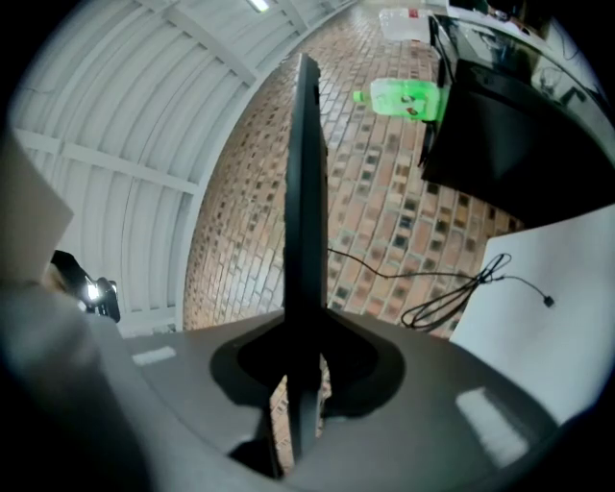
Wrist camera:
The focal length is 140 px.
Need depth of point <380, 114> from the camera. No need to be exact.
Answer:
495 mm
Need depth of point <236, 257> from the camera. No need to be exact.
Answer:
776 mm
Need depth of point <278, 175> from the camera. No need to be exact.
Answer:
700 mm
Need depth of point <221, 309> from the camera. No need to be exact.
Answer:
815 mm
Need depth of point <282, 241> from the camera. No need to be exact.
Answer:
643 mm
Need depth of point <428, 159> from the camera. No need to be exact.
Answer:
308 mm
